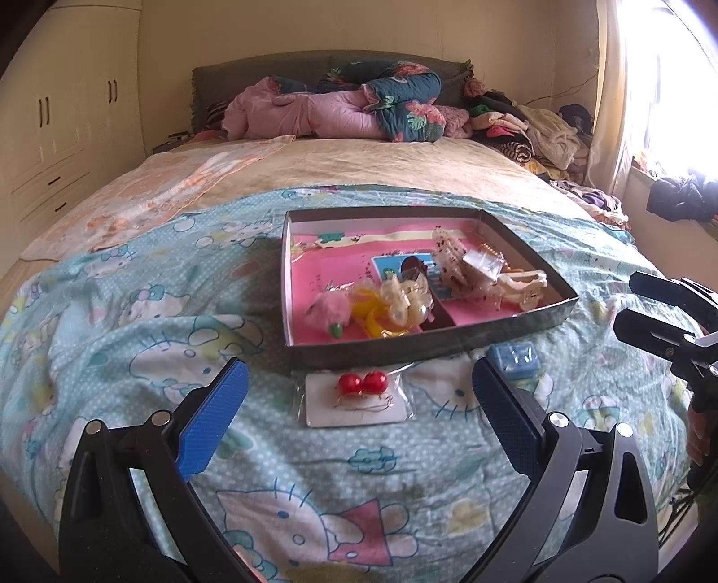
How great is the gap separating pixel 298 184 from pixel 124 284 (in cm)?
38.6

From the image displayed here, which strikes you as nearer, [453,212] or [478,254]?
[478,254]

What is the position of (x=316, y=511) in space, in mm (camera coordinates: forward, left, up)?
(124, 25, -136)

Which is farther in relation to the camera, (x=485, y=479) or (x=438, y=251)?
(x=438, y=251)

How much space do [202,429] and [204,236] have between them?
14.53 inches

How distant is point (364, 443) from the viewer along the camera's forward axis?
0.161 metres

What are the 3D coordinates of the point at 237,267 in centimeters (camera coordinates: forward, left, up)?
(29.9, 14.0, 2.1)

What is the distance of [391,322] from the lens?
227 mm

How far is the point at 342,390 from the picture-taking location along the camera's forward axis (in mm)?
174

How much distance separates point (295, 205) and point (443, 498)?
44.9cm

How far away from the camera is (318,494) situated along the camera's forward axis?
0.133m

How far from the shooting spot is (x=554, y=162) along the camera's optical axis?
1323 mm

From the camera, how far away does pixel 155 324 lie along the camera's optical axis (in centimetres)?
19.4

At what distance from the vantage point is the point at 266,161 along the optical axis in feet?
2.445

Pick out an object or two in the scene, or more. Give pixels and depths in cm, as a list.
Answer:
- tray (404, 354): 19.9 cm
- bedspread (134, 358): 17.1 cm

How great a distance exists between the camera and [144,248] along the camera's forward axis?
337 mm

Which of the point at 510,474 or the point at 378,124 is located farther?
the point at 378,124

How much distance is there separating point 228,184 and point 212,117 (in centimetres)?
148.1
